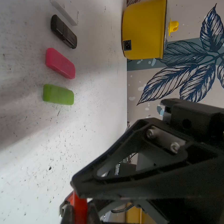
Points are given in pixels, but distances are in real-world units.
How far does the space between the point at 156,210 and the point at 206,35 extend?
64.1 cm

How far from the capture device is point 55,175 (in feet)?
0.62

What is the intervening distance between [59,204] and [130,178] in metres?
0.16

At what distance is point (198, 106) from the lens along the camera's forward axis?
13.4 centimetres

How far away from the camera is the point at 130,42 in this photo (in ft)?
1.76

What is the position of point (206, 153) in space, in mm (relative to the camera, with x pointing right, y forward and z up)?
(51, 101, -22)

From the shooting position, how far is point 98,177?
9.3 centimetres

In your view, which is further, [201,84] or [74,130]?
[201,84]

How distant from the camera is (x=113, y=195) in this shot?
8.6 centimetres

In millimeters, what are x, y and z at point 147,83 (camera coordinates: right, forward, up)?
(135, 712, 107)

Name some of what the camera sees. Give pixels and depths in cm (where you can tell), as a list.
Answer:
- green drive (58, 94): 18.0 cm
- pink drive (60, 63): 18.3 cm
- clear drive (63, 4)
- black drive (63, 32): 18.9 cm

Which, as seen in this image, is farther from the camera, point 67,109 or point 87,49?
point 87,49

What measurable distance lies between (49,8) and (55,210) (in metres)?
0.23

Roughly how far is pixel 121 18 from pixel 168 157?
515 mm

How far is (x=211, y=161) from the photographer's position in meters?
0.10

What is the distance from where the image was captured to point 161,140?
0.413 feet

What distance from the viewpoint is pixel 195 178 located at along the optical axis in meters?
0.09

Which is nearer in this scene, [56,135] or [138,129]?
[138,129]
